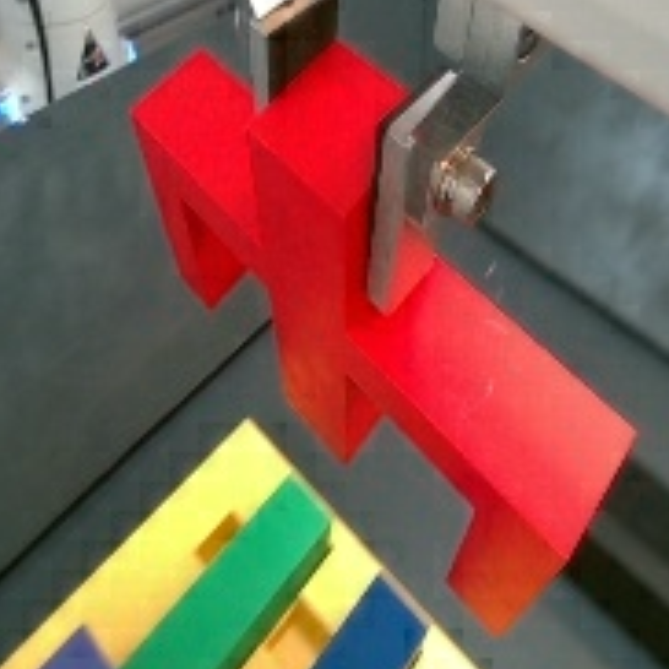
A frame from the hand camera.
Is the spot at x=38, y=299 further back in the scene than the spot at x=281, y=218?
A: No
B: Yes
B: Yes
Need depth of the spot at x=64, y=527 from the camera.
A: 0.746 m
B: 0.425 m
B: 0.425 m
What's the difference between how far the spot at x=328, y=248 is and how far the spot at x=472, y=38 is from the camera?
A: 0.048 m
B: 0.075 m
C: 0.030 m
C: 0.030 m
